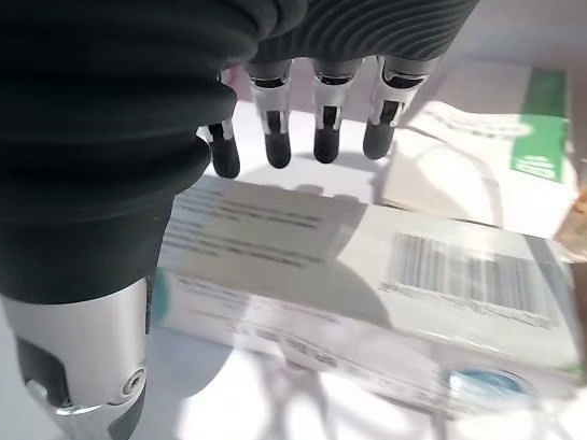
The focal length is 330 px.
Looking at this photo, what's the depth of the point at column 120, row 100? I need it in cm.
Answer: approx. 4.1 cm
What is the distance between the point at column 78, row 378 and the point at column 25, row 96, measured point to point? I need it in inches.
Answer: approx. 2.0 in
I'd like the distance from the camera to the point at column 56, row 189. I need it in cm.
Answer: approx. 4.4 cm
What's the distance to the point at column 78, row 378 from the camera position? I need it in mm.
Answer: approx. 63 mm
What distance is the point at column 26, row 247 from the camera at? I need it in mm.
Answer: approx. 47 mm
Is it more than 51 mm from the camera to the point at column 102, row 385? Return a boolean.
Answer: true
